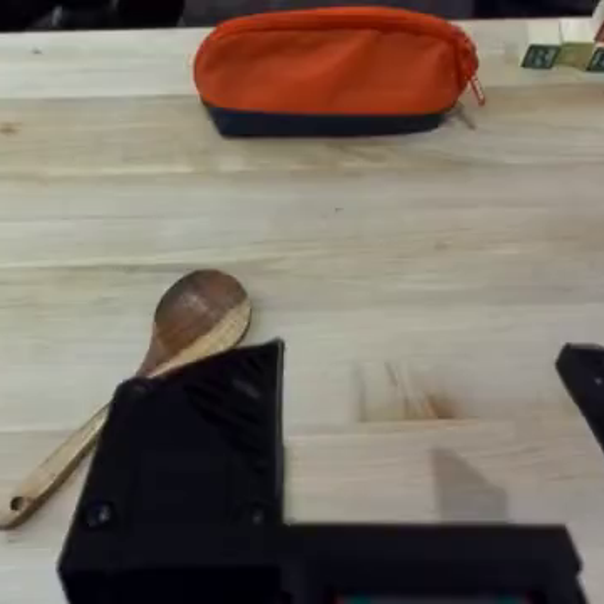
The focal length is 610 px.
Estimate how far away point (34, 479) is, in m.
0.43
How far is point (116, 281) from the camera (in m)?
0.50
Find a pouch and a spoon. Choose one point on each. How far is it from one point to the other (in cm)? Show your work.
Pouch: pixel (354, 69), depth ≈ 50.9 cm
Spoon: pixel (202, 309), depth ≈ 48.0 cm
Difference across the image ≈ 23.5 cm
Depth difference = 50.9 - 48.0 = 2.9 cm
Straight-line distance = √(difference across the image² + depth difference²) = √(23.5² + 2.9²) = 23.7 cm
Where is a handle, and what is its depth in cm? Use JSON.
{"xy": [46, 479], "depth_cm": 43.0}
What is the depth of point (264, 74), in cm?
51.4
